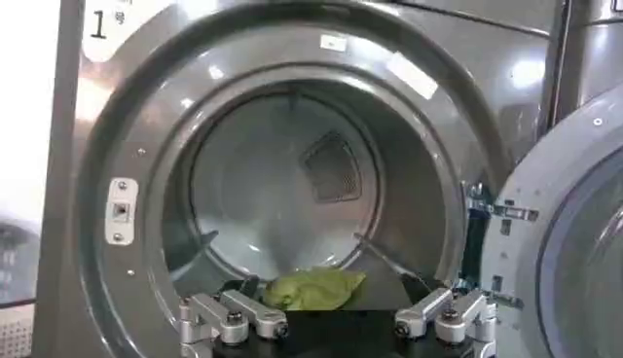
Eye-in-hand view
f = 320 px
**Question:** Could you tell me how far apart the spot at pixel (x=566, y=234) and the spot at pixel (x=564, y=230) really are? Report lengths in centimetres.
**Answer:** 0.3 cm

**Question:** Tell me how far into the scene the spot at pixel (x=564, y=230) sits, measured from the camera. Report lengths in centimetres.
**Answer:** 17.0 cm

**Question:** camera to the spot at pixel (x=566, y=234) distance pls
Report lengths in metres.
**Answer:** 0.171 m

